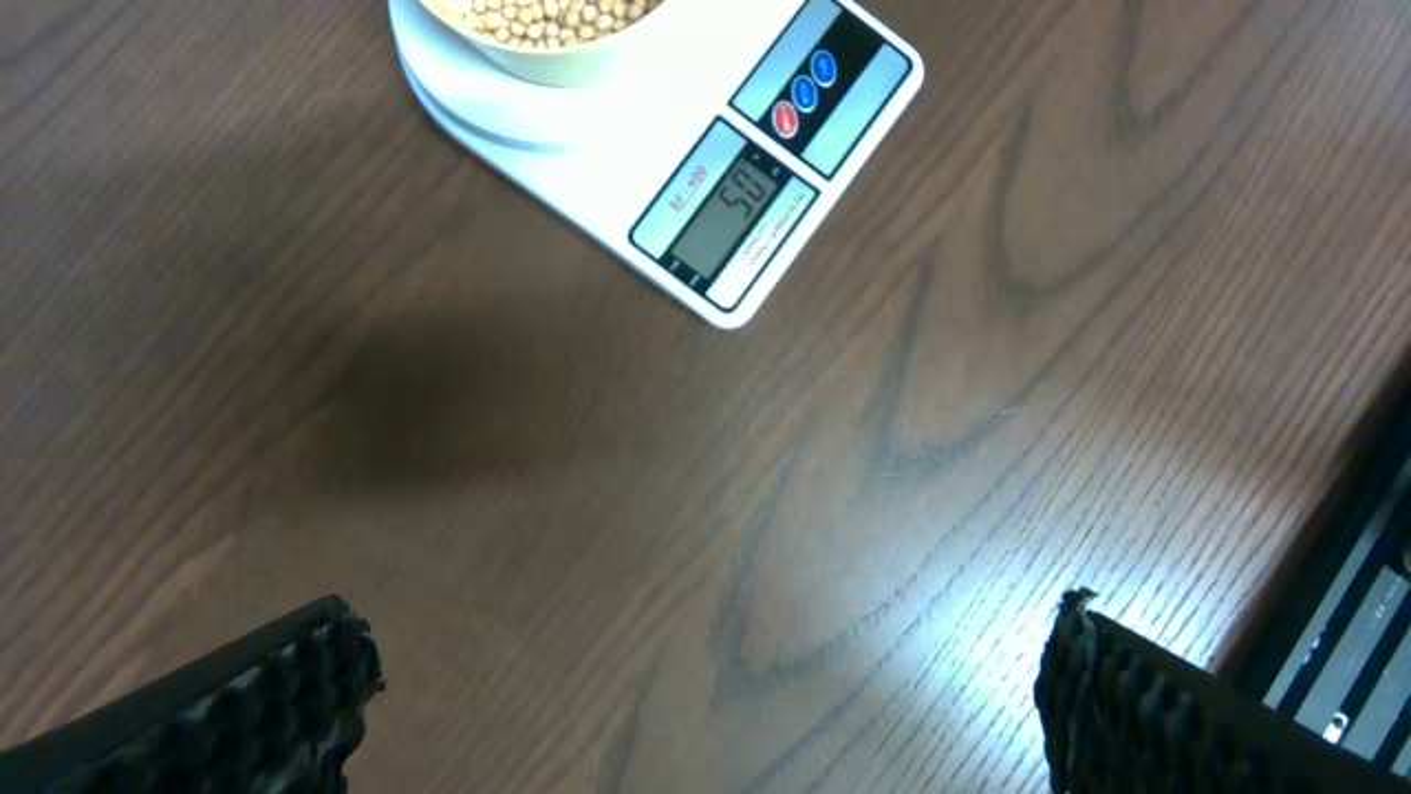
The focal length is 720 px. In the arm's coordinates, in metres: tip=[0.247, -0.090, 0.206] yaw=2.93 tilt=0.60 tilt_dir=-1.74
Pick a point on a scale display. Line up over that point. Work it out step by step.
Scale display: at (728, 217)
Where the gripper would land: (724, 545)
Gap right in the picture: about 0.001 m
Gap up in the picture: about 0.138 m
Picture right, in the arm's axes = (cos(yaw), sin(yaw)) = (cos(2.93), sin(2.93)) = (-0.978, 0.210)
Picture up, in the arm's axes = (-sin(yaw), cos(yaw)) = (-0.210, -0.978)
Move = gap right * picture right + gap up * picture up = 0.001 * (-0.978, 0.210) + 0.138 * (-0.210, -0.978) = (-0.030, -0.135) m
Goal = tip + move = (0.247, -0.090) + (-0.030, -0.135) = (0.217, -0.225) m
Length of the move = sqrt((-0.030)^2 + (-0.135)^2) = 0.138 m
Already lined up (within 0.02 m)? 0.138 >= 0.02, so no
